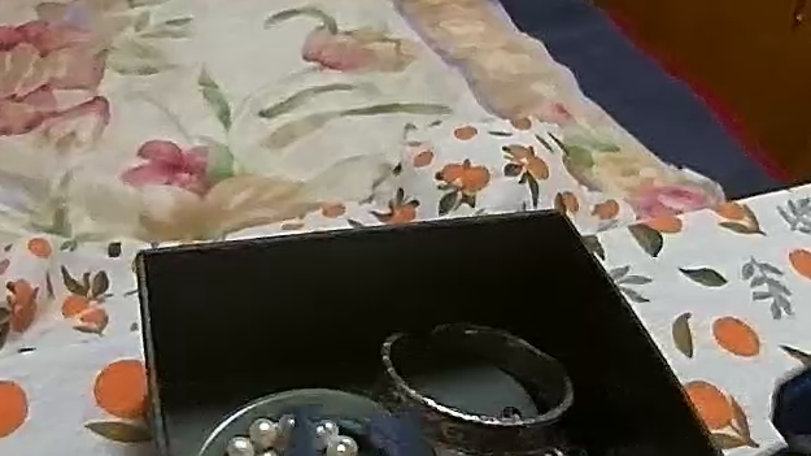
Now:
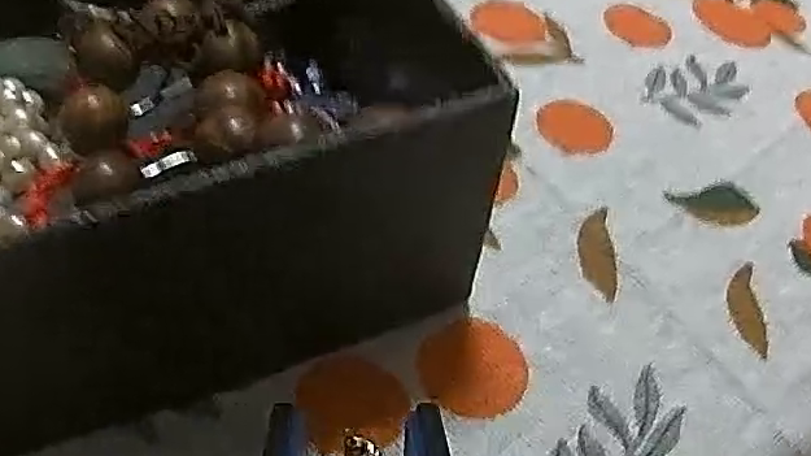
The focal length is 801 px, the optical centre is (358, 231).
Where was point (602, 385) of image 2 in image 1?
out of view
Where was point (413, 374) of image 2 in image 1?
out of view
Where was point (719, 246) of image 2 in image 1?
out of view
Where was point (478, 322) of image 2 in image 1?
out of view
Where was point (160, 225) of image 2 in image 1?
out of view
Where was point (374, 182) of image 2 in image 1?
out of view
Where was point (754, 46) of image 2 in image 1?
out of view
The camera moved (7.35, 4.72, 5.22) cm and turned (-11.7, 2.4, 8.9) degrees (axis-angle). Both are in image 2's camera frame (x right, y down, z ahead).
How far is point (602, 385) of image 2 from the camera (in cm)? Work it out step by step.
Same point in image 1: out of view, so can't triangulate
Depth ≈ 14.8 cm
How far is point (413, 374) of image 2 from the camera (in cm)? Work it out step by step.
Same point in image 1: out of view, so can't triangulate
Depth ≈ 14.9 cm
